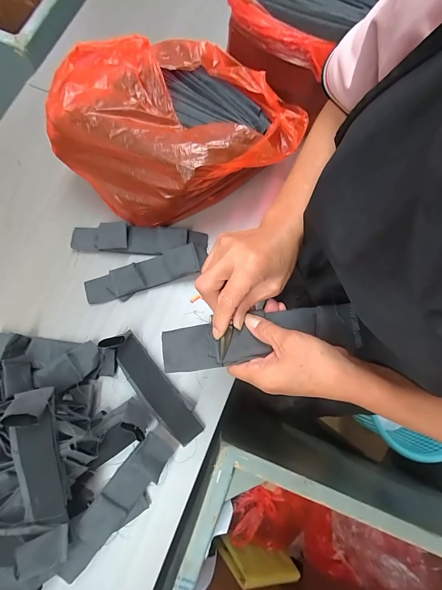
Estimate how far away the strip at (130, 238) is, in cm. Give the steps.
Endpoints: (71, 236), (208, 243)
Actual size ≈ 23.2 cm
Size in the image = √((208 - 71)² + (243 - 236)²) = 137 px
Focal length ≈ 290 px
Distance from the camera = focal length · actual size / size in the image = 290 · 23.2 / 137 = 49.1 cm
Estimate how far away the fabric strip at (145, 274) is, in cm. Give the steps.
Endpoints: (86, 295), (207, 254)
Actual size ≈ 20.7 cm
Size in the image = √((207 - 86)² + (295 - 254)²) = 128 px
Distance from the camera = focal length · actual size / size in the image = 290 · 20.7 / 128 = 46.9 cm
